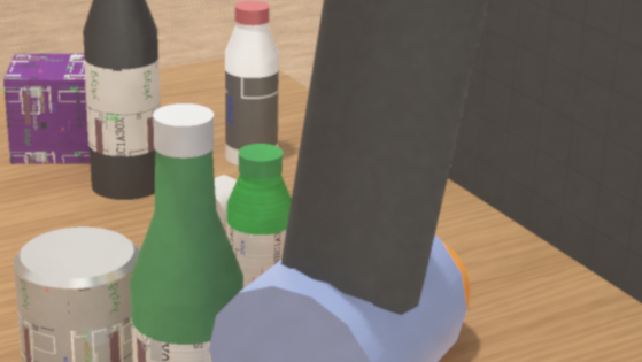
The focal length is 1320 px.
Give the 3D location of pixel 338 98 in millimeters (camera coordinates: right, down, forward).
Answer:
(7, -33, 528)

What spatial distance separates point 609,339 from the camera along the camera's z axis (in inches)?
36.16

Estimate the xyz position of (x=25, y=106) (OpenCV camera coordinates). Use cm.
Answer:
(-25.4, -6.4, 114.3)

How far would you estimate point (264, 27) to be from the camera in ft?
3.728

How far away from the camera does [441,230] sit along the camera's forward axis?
3.504ft

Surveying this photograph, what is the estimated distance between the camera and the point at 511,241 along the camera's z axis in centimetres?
105.2

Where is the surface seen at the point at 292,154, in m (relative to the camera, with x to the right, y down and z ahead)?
(-0.026, -0.024, 1.201)

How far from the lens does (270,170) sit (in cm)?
87.9

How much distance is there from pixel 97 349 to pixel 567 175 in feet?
1.852

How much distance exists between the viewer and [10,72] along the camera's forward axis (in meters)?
1.146

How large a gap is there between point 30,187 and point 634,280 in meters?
0.527

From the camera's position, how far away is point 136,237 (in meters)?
1.044

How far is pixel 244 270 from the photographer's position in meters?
0.901

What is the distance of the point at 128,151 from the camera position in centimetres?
108.7
